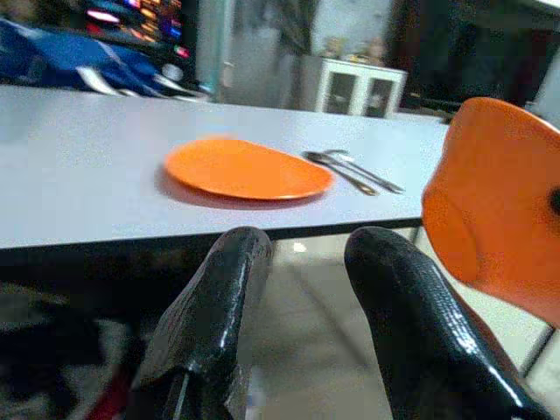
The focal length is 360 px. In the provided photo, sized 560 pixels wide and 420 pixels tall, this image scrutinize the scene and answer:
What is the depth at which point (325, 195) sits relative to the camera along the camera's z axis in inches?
18.87

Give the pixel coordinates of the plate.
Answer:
(247, 169)

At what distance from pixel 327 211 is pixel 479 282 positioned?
22.0cm

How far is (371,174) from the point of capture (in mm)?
574

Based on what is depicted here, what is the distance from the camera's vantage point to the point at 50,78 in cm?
82.0

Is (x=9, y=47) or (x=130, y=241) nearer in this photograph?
(x=130, y=241)

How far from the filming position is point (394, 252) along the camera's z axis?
0.077 meters

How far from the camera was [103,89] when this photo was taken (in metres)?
0.853

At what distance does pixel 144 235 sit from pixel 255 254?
267 mm

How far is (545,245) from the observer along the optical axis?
202mm

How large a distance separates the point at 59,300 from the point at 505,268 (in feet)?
2.981

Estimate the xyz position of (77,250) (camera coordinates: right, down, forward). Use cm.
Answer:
(-16.7, 3.3, 28.8)

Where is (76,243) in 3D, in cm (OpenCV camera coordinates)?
(-17.0, 2.8, 29.0)

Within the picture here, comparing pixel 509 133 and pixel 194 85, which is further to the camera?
pixel 194 85

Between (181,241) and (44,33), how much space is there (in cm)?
77.2

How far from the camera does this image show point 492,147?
223 mm

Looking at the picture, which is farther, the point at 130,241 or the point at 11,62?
the point at 11,62

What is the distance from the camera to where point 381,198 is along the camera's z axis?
500 mm
